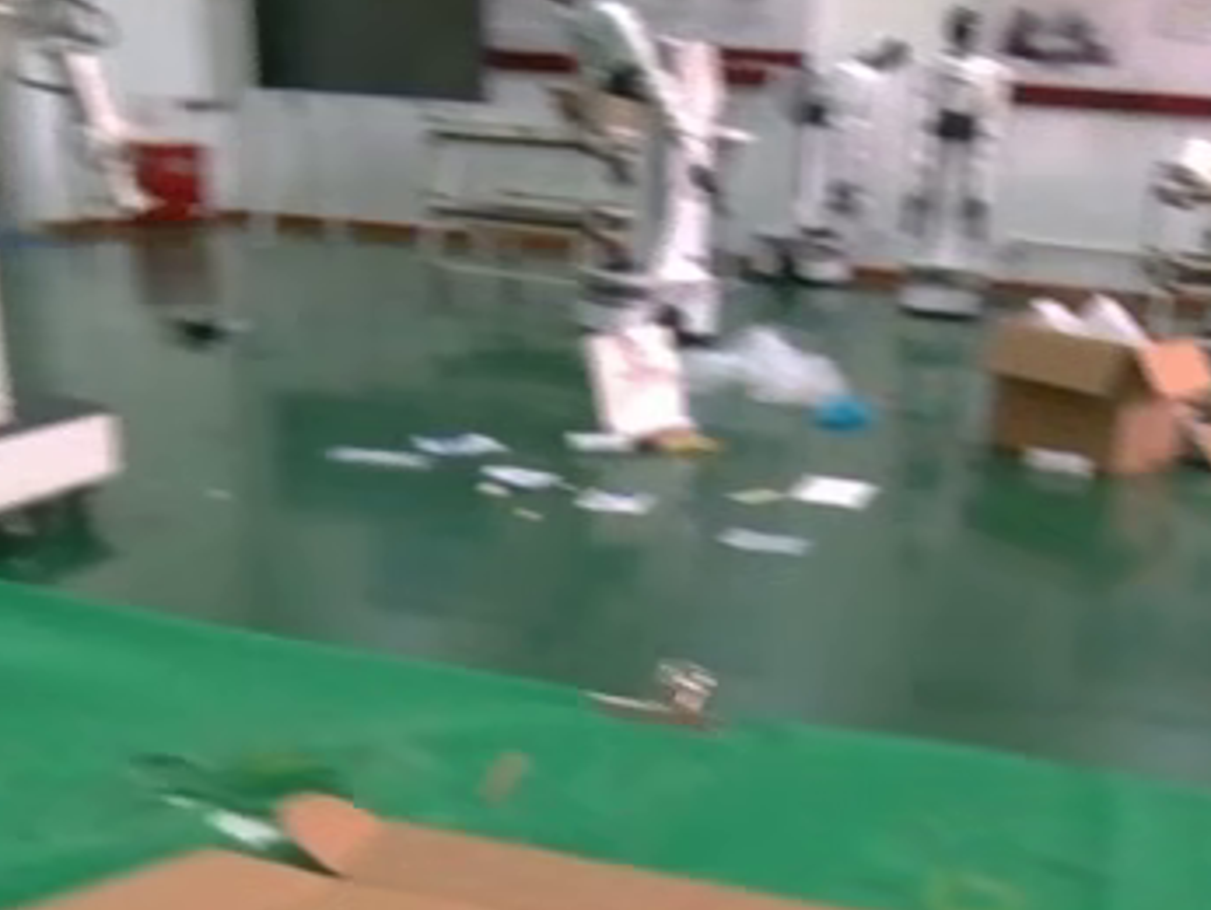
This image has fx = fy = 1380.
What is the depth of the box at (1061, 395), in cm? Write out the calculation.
Physical span ~ 57.9 cm
Opposite edges: (991, 386), (1181, 412)
Apparent span = sqrt((1181 - 991)**2 + (412 - 386)**2) = 192 px
Depth = focal length * physical span / apparent span = 1380 * 57.9 / 192 = 416.2 cm
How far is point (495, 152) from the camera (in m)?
6.12
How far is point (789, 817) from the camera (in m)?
0.66
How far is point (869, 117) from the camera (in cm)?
585.1
